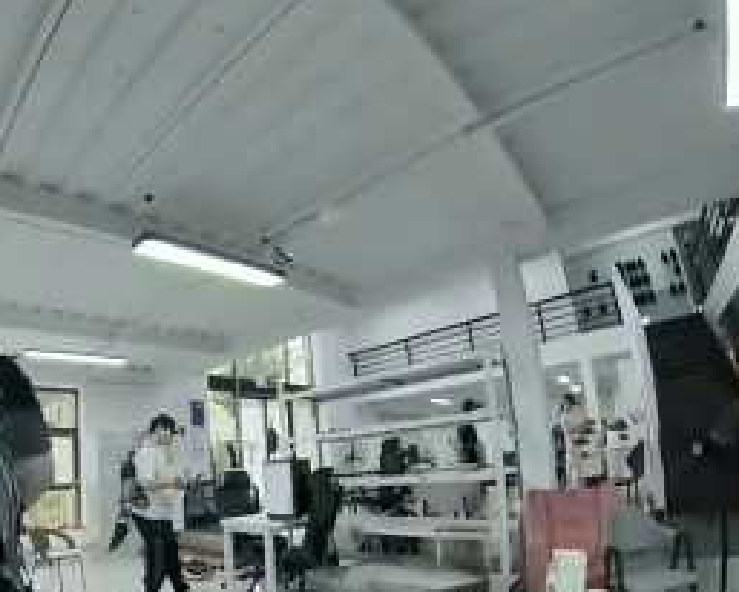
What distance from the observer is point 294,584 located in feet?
10.46

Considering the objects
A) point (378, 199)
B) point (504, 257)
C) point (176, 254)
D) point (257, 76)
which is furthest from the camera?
point (504, 257)

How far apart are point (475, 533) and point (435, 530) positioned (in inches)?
12.90

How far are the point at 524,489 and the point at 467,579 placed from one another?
1834mm

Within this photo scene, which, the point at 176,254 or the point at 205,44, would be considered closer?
the point at 205,44

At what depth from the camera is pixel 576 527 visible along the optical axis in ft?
9.76

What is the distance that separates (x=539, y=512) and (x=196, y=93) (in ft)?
11.38

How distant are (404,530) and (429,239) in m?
2.42

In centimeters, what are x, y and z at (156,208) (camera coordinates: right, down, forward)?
(-137.2, -65.7, 278.1)

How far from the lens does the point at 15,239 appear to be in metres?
2.57

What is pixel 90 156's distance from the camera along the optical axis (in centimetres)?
217.1

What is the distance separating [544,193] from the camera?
3607 mm

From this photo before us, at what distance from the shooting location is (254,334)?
5396mm

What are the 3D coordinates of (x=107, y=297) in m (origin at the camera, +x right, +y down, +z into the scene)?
(-2.502, -0.094, 3.821)

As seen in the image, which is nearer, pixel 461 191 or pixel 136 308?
pixel 461 191

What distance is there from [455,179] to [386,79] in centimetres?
109.7

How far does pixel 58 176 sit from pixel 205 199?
3.157 ft

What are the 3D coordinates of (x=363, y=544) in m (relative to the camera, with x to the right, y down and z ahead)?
(0.090, 2.432, 4.054)

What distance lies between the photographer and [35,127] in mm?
1846

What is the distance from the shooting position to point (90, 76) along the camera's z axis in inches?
68.41

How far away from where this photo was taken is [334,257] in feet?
13.25

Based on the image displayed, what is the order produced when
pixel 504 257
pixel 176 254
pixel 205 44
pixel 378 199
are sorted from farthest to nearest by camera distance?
pixel 504 257 > pixel 378 199 > pixel 176 254 > pixel 205 44

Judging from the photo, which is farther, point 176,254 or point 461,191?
point 461,191
